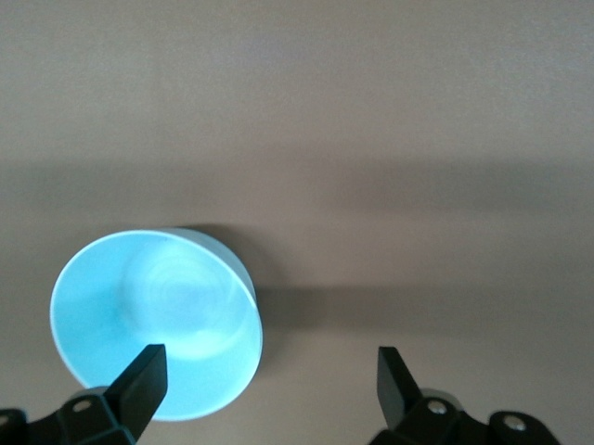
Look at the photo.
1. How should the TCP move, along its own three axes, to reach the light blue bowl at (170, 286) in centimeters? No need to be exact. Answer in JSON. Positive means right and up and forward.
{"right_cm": -7, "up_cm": 1, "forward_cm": 8}
